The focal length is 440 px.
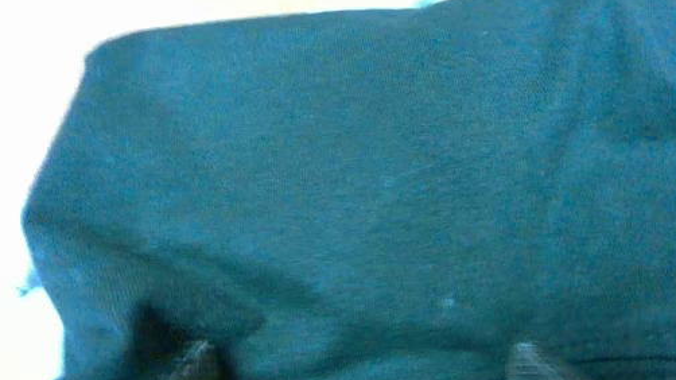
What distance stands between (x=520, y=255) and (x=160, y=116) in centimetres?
10.5

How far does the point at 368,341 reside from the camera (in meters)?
0.10

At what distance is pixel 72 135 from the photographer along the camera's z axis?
4.98 inches

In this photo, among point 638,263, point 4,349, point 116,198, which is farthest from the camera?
point 4,349

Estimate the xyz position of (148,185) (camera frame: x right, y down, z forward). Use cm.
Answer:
(-5.1, -0.1, 12.0)

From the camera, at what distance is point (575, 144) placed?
110mm

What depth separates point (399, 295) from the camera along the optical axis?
10.3cm

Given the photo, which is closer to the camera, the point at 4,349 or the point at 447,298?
the point at 447,298

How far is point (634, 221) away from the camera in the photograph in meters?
0.10

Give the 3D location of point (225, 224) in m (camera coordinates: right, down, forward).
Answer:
(-0.028, 0.009, 0.113)

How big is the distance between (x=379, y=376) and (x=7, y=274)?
0.27 m

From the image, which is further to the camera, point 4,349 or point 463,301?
point 4,349

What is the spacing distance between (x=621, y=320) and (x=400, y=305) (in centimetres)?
5.0

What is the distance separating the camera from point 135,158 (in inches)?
4.85

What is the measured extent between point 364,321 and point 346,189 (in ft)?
0.11

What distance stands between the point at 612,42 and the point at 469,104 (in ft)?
0.14

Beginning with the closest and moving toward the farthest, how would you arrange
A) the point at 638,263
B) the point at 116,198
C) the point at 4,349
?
the point at 638,263 < the point at 116,198 < the point at 4,349

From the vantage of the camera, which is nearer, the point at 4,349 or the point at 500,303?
the point at 500,303

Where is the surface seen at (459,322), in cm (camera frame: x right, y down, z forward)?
(2.9, 3.1, 10.0)

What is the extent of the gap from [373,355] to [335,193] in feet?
0.13

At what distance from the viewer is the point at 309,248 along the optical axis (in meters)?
0.11

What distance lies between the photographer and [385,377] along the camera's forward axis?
99 mm

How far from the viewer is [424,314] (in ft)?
0.33
